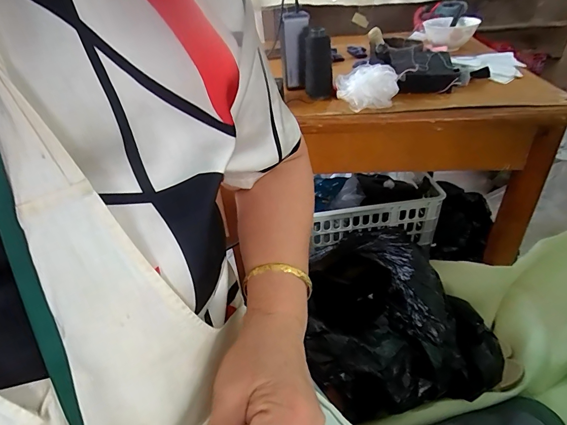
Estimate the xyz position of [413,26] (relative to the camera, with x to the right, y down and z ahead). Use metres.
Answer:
(0.377, -0.539, 1.033)

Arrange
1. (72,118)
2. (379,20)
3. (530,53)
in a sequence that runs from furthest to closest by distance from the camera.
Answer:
(530,53) → (379,20) → (72,118)

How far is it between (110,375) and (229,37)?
0.19 metres

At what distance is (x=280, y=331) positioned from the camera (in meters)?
0.26

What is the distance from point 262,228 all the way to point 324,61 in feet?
1.37

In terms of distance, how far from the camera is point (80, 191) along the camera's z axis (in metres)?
0.15

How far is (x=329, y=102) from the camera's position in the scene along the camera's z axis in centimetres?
64.5

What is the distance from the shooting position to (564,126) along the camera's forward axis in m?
0.57

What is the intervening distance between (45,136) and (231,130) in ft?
0.34

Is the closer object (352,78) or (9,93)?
(9,93)

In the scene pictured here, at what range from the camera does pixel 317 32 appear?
591 mm

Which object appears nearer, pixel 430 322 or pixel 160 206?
pixel 160 206

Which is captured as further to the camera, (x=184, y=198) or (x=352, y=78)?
(x=352, y=78)

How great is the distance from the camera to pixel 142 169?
18.9cm

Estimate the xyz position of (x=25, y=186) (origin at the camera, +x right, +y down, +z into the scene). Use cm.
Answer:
(-10.1, -1.0, 14.0)

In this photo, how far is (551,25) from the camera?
3.820ft

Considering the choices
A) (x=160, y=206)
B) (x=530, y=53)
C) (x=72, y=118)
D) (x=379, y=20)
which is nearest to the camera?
(x=72, y=118)

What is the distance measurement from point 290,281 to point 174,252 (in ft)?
0.41

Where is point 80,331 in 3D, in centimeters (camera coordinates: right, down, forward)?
(-9.6, 5.6, 16.9)

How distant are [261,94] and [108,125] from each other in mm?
153

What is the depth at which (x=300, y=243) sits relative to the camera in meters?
0.33

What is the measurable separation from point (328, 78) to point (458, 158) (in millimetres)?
260

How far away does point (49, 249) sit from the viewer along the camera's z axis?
5.97 inches
